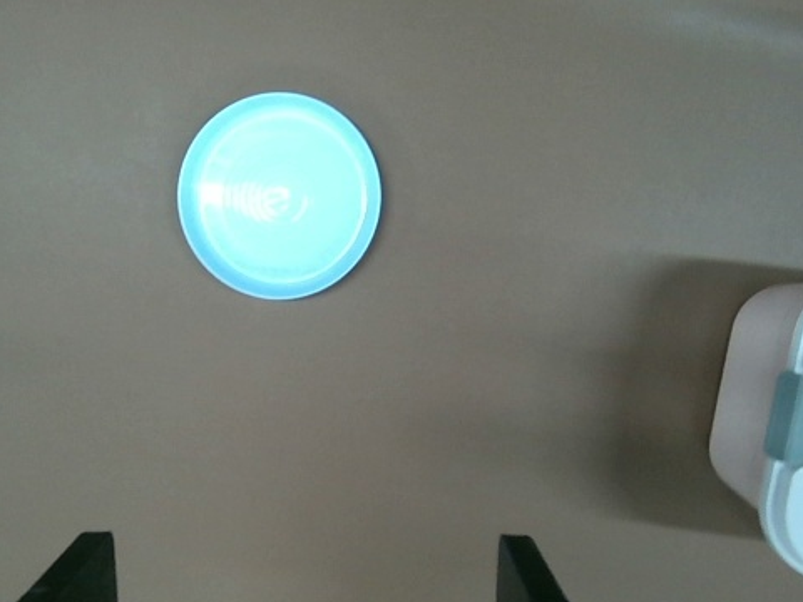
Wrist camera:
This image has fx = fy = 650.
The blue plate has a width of 7.3 in.
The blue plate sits 23.6 in from the camera.
